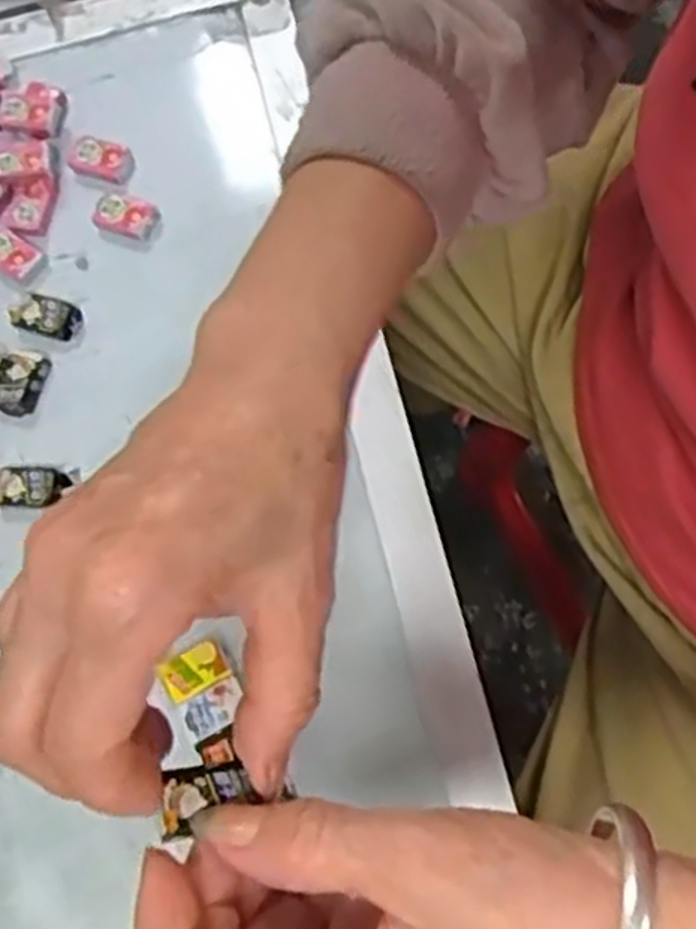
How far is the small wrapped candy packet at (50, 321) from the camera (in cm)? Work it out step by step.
Edges: (10, 306), (83, 328)
Real size ≈ 3.4 cm
Size in the image = √((83 - 10)² + (328 - 306)²) = 76 px
Focal length ≈ 990 px
Depth = focal length · real size / size in the image = 990 · 3.4 / 76 = 44.3 cm
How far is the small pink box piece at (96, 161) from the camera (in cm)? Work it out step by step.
Edges: (67, 151), (134, 170)
Real size ≈ 3.3 cm
Size in the image = √((134 - 67)² + (170 - 151)²) = 70 px
Depth = focal length · real size / size in the image = 990 · 3.3 / 70 = 46.7 cm
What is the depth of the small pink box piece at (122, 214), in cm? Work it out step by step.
Edges: (94, 207), (158, 226)
Real size ≈ 3.1 cm
Size in the image = √((158 - 94)² + (226 - 207)²) = 67 px
Depth = focal length · real size / size in the image = 990 · 3.1 / 67 = 45.8 cm
